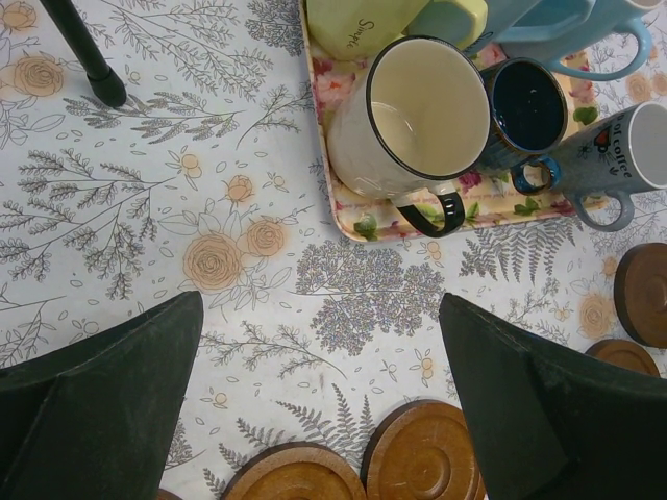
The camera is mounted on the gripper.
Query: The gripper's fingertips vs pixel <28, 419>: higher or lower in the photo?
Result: higher
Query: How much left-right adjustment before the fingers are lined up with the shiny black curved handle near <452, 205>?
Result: 8.1 centimeters to the right
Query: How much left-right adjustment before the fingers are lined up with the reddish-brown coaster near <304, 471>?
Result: 1.3 centimeters to the left
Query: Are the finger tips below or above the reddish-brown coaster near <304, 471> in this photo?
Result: above
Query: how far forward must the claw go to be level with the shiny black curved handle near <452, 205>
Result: about 10.5 centimeters
